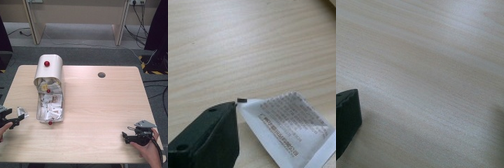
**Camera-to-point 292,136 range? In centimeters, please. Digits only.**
15.1

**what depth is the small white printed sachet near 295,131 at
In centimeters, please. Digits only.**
15.2

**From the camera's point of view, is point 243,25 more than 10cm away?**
Yes.

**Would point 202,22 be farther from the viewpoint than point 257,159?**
Yes.

